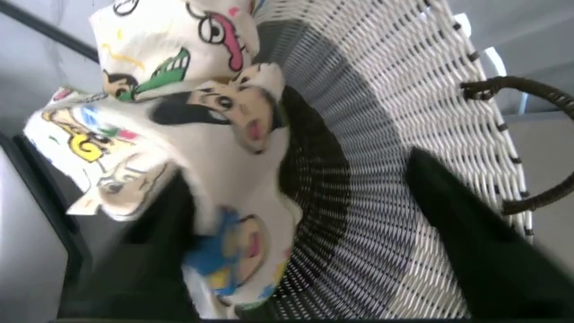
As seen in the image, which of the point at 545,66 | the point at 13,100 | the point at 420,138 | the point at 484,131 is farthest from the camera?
the point at 545,66

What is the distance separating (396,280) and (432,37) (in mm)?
325

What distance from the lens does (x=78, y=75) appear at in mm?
516

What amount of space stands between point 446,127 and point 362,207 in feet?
0.717

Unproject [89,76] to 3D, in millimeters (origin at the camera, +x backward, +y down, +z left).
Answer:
(-522, -153, 356)

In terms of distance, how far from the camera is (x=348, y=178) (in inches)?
21.84

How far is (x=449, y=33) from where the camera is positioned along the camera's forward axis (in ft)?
0.951

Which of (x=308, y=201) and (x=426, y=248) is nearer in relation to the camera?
(x=426, y=248)

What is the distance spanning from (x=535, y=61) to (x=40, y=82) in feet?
4.559

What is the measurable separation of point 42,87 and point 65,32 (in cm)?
10.4

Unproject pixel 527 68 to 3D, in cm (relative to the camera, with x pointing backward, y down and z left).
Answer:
(-103.0, -33.0, -87.1)

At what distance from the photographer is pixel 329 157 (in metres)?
0.572

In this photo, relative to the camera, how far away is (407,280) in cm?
40.4

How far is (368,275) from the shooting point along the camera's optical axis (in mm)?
462

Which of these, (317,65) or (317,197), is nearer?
(317,65)

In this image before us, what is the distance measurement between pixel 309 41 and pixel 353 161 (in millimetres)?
228

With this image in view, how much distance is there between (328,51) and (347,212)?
29.8cm

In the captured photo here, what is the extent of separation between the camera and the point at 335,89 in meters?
0.449

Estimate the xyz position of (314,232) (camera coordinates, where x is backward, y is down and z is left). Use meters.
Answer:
(-0.616, 0.153, -0.062)

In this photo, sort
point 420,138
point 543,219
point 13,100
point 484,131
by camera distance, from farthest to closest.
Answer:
point 543,219
point 13,100
point 420,138
point 484,131

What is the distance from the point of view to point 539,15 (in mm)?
824

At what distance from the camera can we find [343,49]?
38.6 cm

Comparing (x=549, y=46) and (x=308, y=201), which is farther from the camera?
(x=549, y=46)
